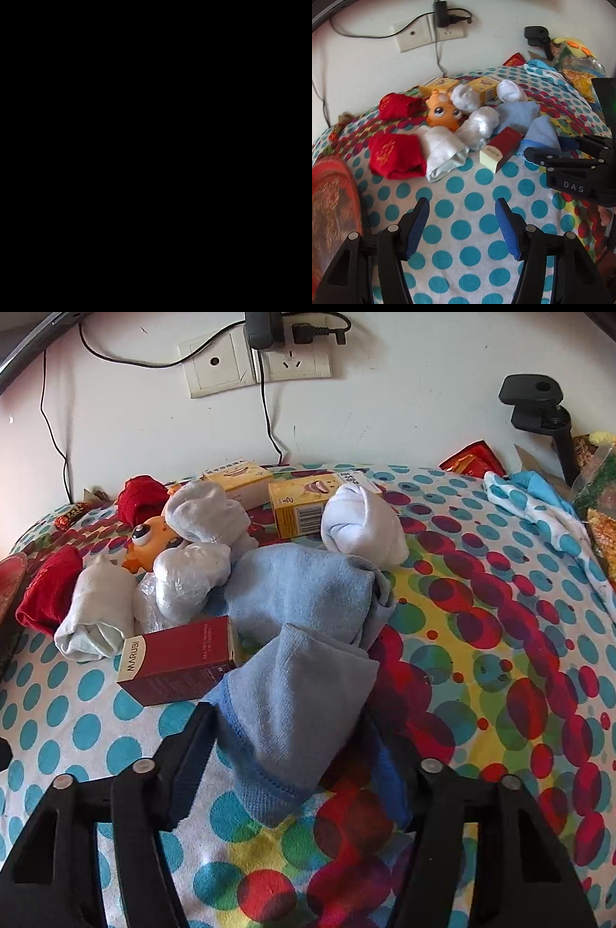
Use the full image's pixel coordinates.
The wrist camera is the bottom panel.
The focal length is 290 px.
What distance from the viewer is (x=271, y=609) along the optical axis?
0.470 ft

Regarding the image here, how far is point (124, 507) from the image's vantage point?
240 millimetres

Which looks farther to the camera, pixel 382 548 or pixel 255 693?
pixel 382 548

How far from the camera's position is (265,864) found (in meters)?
0.086

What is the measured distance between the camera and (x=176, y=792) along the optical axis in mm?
63

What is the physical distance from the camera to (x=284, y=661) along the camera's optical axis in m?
0.093

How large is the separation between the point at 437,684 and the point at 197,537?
0.550ft

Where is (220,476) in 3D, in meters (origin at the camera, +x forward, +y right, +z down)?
(0.263, -0.087, -0.148)

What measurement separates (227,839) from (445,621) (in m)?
0.161

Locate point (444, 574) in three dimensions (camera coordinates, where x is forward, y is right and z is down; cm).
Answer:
(18.6, 9.5, -3.2)

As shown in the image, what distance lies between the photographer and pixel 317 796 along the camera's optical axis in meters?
0.106

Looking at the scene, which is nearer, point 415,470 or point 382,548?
point 382,548

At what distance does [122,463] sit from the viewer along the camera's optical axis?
12.81 inches

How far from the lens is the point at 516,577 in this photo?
181mm

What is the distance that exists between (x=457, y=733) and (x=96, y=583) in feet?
0.706

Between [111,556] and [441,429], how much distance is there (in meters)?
0.405

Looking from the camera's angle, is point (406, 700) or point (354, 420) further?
point (354, 420)
